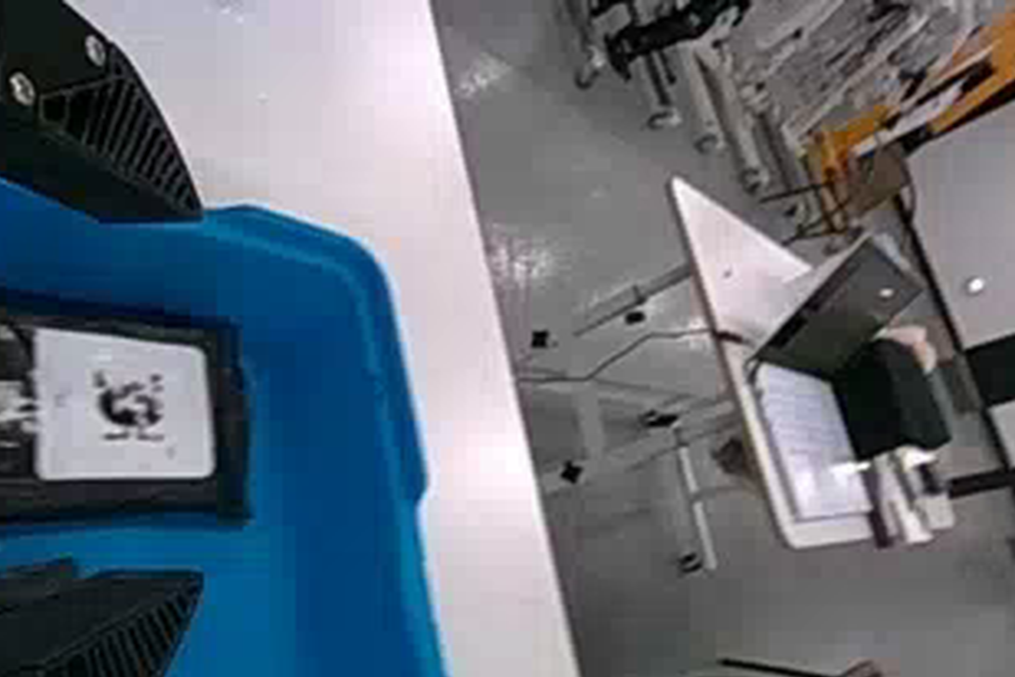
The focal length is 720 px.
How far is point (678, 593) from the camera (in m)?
2.098
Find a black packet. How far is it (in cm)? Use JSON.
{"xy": [37, 402], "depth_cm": 25.3}
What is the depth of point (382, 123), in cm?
51.0
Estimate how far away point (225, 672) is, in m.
0.296
